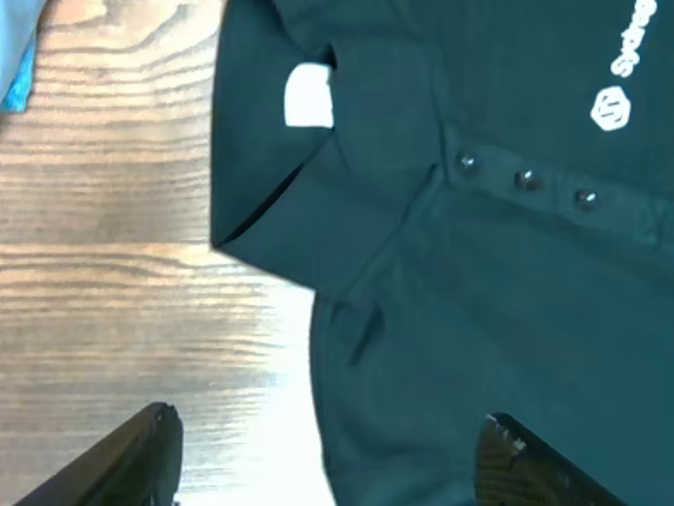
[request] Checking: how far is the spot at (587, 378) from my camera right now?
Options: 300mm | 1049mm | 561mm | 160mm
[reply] 300mm
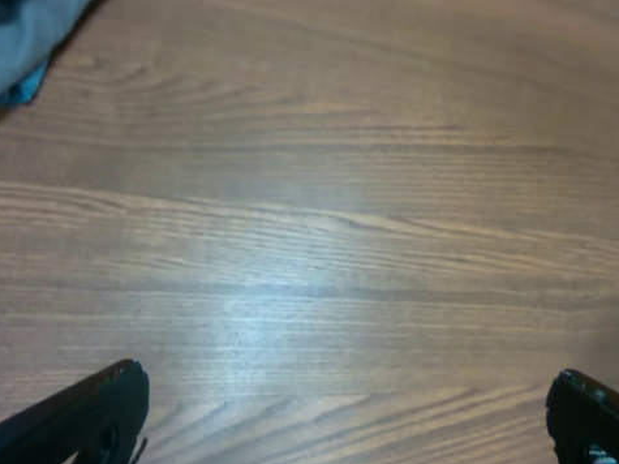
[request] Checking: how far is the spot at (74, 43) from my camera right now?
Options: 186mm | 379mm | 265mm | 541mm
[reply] 379mm
